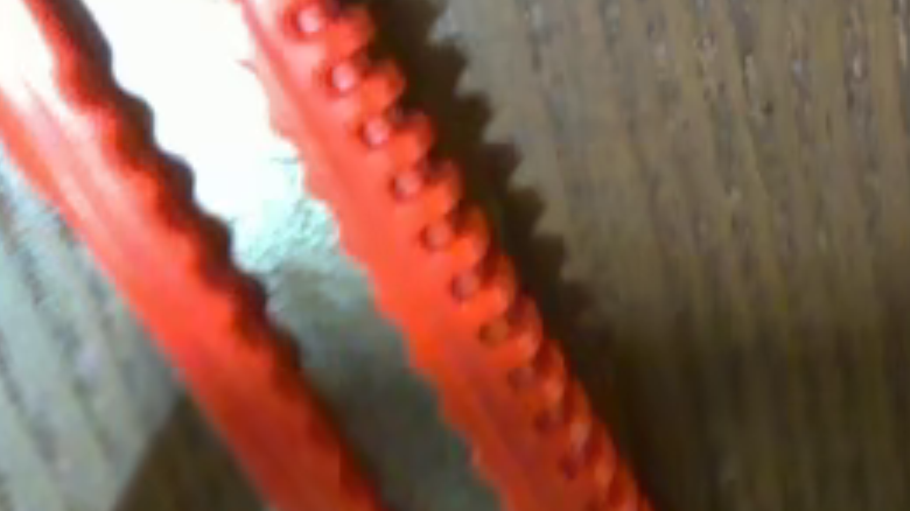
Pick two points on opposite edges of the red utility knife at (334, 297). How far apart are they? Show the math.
Actual size ≈ 2.4 cm
Edges: (193, 390), (475, 206)
Apparent size = √((475 - 193)² + (390 - 206)²) = 337 px
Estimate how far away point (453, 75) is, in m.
0.081
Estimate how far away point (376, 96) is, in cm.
7.4
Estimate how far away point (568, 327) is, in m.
0.089
